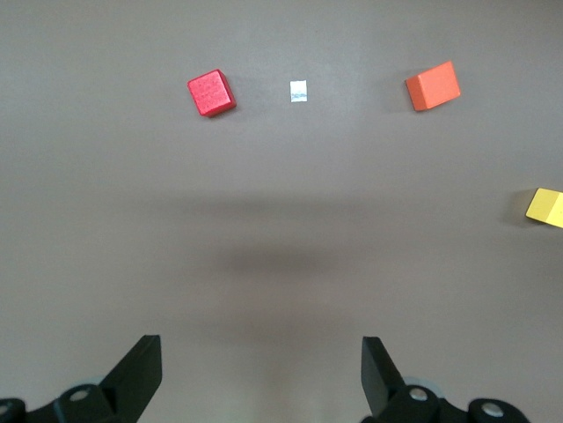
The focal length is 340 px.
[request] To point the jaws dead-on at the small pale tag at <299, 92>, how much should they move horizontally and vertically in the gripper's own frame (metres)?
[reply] right: 0.033, then up: 0.216
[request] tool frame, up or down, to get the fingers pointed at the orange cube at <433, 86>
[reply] up
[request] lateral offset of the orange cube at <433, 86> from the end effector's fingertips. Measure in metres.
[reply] right: 0.217
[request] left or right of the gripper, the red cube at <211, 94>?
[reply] left
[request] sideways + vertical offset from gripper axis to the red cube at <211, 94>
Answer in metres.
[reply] left: 0.091, then up: 0.201
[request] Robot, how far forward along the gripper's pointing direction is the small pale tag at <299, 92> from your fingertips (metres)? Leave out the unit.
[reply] 0.369
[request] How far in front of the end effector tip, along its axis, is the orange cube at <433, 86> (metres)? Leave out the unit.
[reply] 0.327
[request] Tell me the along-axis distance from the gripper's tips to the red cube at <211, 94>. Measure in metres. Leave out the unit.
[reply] 0.324
